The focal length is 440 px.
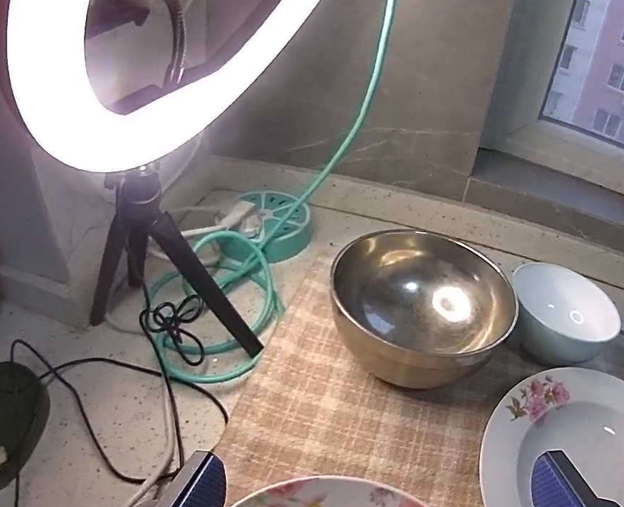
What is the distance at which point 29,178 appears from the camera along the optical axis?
34.0cm

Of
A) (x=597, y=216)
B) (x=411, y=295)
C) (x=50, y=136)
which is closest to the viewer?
(x=50, y=136)

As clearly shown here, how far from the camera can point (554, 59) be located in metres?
0.508

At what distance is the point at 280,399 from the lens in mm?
321

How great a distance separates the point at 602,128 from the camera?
54.1 centimetres

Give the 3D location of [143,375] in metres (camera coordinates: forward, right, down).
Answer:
(0.375, -0.158, 0.105)

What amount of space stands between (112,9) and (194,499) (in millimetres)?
303

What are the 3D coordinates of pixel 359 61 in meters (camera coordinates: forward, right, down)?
(0.486, 0.048, -0.229)

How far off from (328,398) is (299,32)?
41.4 centimetres

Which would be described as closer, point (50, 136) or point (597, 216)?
point (50, 136)

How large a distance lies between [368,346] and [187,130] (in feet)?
0.624

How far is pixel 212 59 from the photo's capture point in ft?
0.938

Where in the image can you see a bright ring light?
[173, 2]

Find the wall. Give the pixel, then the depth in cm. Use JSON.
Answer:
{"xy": [460, 74], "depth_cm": 45.4}

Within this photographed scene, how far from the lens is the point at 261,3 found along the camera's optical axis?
29.1 cm

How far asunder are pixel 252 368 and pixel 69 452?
7.15 inches

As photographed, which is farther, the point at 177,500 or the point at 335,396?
the point at 335,396

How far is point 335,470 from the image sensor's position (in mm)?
278

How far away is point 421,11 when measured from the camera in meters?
0.427
